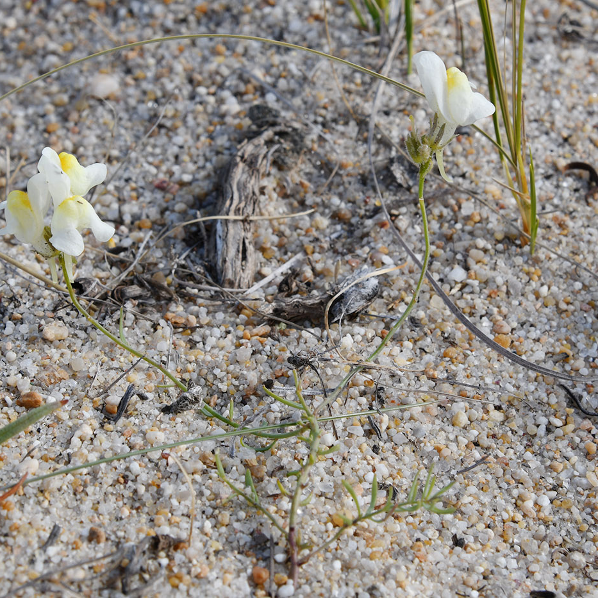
The object referred to as the flower petal at (x=432, y=79) is roughly one centimetre long.
Between the dark organic debris at (x=245, y=199) and the flower petal at (x=432, y=79), the one that lies farther from the camera is the dark organic debris.
